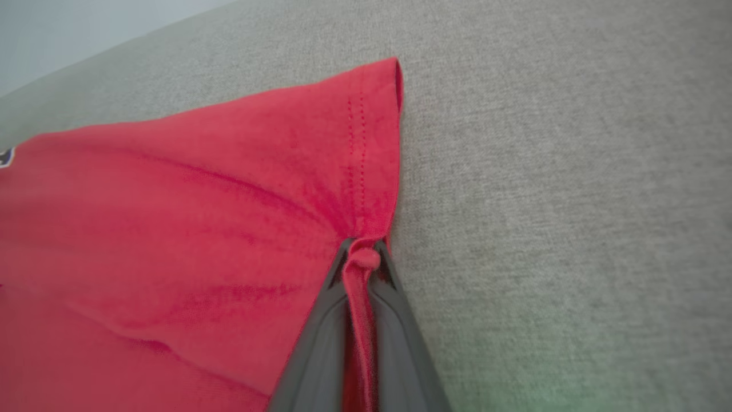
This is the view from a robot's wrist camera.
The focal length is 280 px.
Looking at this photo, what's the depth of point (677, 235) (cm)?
Depth: 7.0 centimeters.
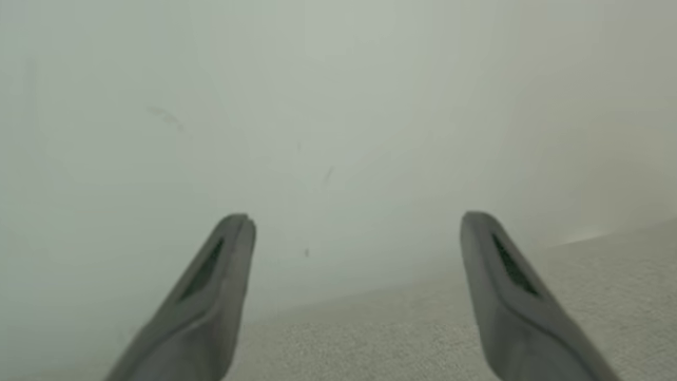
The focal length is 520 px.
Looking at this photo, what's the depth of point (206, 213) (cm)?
Depth: 54.0 centimeters.
